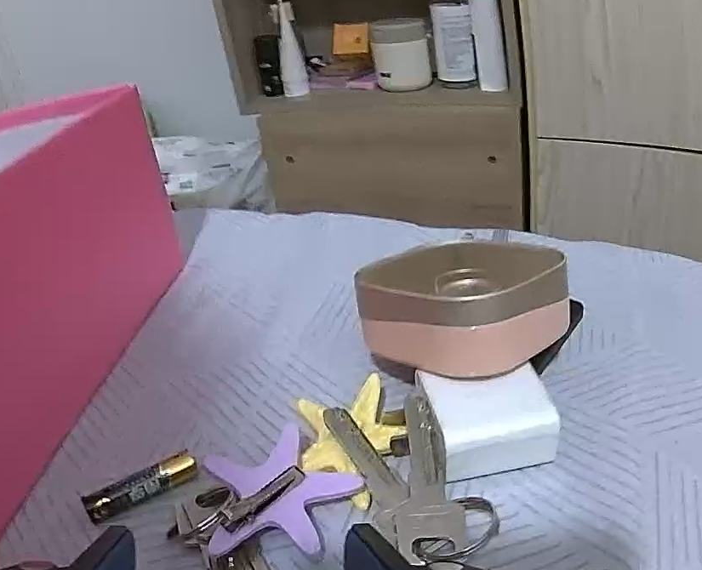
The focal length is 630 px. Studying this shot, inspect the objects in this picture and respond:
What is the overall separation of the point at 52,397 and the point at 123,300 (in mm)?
70

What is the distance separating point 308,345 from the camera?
0.28m

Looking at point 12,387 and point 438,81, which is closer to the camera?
point 12,387

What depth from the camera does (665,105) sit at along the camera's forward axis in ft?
2.79

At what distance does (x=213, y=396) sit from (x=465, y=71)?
91.2cm

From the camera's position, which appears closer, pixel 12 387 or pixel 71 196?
pixel 12 387

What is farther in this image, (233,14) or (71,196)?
(233,14)

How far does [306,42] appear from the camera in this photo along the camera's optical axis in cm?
122.4

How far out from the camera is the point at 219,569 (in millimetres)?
175

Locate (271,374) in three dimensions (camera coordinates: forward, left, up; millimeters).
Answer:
(264, 33, -38)

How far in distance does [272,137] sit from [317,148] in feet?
0.28

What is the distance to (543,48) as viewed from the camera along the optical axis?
86.9 centimetres

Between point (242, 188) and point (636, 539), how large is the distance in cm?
122.6

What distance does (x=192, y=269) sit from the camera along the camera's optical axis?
353 millimetres

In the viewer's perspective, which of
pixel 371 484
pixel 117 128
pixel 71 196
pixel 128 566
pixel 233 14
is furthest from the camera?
pixel 233 14

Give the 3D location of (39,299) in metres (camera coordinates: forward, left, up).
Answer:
(0.227, 0.120, -0.003)

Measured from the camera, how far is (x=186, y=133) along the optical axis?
60.95 inches

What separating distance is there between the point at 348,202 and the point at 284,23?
34.2 cm

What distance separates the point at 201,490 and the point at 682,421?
18.2 cm

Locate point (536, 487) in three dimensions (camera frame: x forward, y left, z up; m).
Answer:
(0.196, -0.063, -0.064)

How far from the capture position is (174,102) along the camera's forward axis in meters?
1.51

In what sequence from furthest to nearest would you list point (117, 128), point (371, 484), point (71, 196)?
point (117, 128), point (71, 196), point (371, 484)

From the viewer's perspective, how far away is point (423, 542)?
0.575 ft
